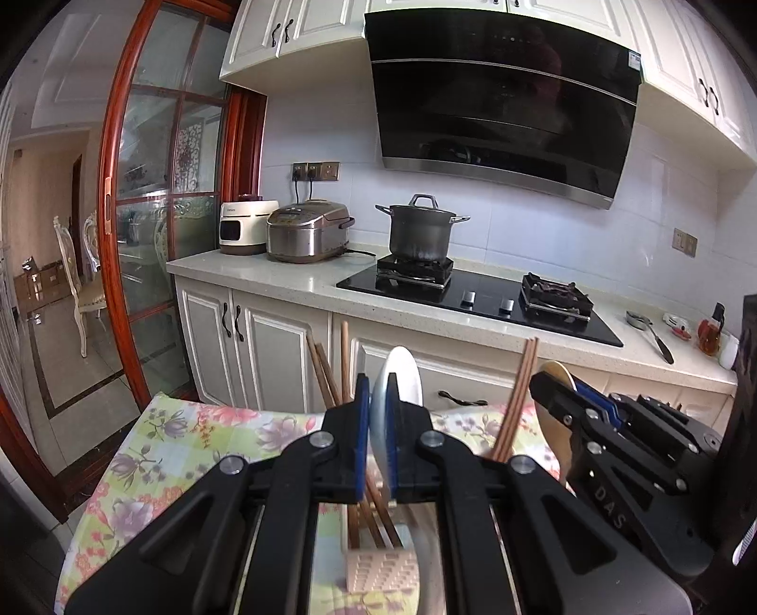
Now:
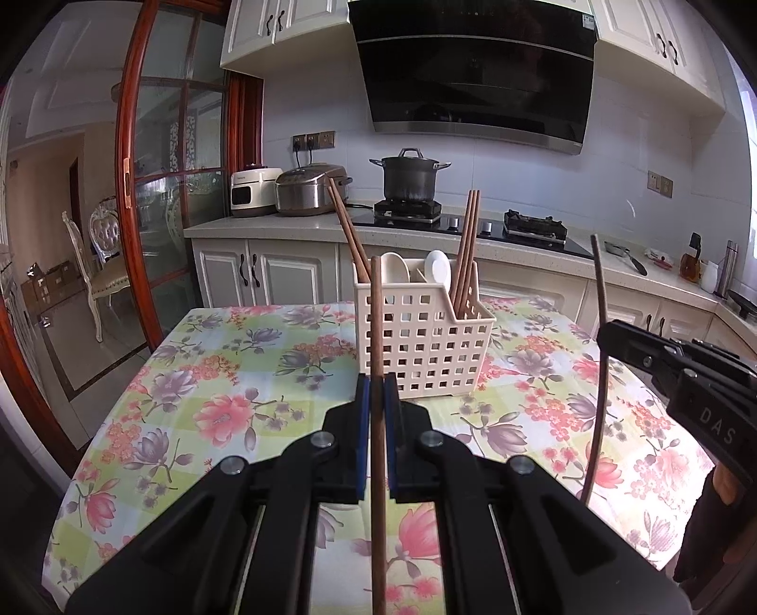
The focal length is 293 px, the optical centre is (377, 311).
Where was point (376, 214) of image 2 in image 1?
[378, 272]
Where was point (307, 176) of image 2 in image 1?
[303, 217]
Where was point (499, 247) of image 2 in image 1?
[521, 337]
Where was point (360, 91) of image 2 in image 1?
[370, 118]
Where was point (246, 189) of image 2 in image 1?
[236, 224]
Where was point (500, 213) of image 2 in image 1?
[517, 272]
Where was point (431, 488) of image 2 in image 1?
on the gripper
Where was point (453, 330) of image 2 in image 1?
hidden
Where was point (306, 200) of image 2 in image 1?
[300, 246]
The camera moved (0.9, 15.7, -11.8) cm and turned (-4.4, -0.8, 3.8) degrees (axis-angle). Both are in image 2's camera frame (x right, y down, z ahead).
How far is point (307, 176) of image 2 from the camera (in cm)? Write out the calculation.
In image 1: (303, 217)
Lens distortion: too large to triangulate
Depth ≈ 104.3 cm
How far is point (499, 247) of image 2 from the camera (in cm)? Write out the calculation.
In image 1: (521, 337)
Lens distortion: too large to triangulate
Depth ≈ 69.6 cm
